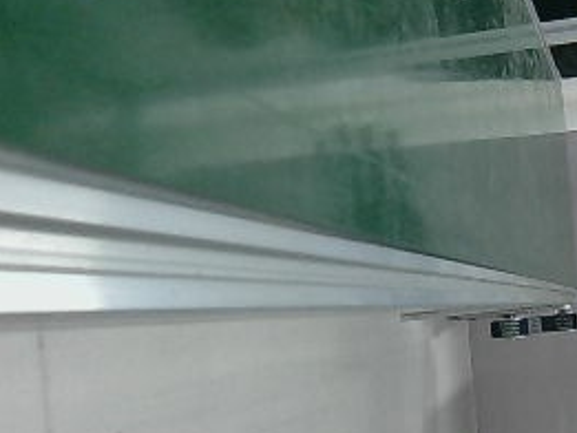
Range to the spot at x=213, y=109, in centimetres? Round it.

Maybe 20cm.

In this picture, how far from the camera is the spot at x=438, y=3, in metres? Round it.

Maybe 0.46m.

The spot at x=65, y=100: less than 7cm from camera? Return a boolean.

False

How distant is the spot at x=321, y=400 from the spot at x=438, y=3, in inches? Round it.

20in or so.

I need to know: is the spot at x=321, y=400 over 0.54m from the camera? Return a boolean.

True

